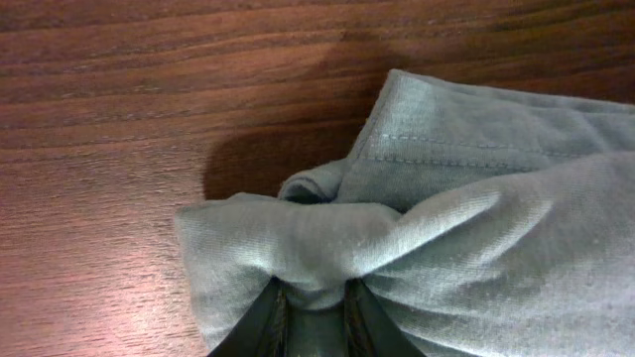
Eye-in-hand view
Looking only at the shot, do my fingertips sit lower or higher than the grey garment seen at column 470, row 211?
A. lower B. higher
A.
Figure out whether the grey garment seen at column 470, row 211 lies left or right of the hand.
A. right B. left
A.
